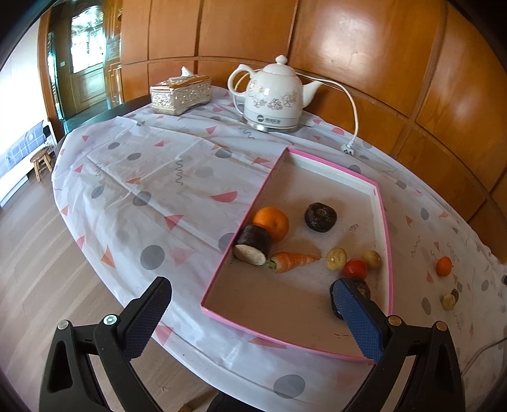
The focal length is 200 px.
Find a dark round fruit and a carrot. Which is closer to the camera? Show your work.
Dark round fruit: at (320, 216), depth ≈ 23.3 cm
Carrot: at (292, 260), depth ≈ 19.5 cm
Compare the depths: 19.5 < 23.3
Closer to the camera: carrot
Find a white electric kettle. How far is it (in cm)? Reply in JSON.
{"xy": [274, 97], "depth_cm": 37.2}
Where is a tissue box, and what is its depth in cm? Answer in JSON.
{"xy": [180, 94], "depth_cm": 43.3}
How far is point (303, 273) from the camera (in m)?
0.206
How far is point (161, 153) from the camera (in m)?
0.333
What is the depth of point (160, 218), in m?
0.232
